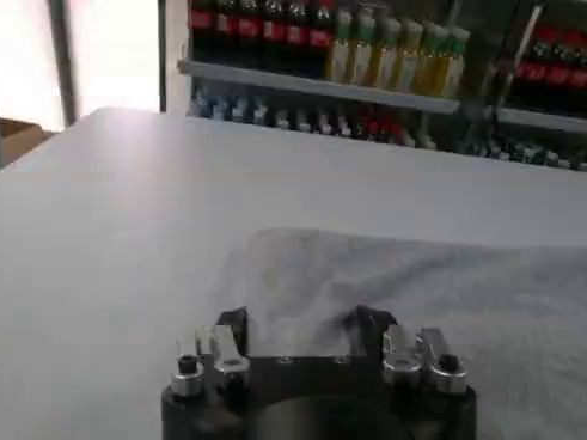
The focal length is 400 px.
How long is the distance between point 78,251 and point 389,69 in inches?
46.24

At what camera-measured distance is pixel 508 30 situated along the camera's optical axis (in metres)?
1.06

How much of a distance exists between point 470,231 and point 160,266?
28.0 cm

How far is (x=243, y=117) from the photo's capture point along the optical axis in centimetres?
129.2

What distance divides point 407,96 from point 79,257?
1.18 m

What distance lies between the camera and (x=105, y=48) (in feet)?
5.80

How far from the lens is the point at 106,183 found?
1.141ft

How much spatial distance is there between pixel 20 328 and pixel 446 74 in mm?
1314

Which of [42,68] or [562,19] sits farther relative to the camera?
[42,68]

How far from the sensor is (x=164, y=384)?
186 mm

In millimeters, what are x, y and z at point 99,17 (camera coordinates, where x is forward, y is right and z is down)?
(1709, -854, -891)

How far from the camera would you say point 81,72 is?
5.958ft

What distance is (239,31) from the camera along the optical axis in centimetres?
117.0

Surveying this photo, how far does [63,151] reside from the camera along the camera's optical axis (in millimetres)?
391

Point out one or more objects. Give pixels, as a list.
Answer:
- grey shirt (460, 311)

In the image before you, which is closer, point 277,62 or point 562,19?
point 277,62

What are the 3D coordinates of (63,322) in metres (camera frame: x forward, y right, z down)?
(0.208, -0.125, 0.055)

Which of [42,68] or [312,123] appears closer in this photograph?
[312,123]
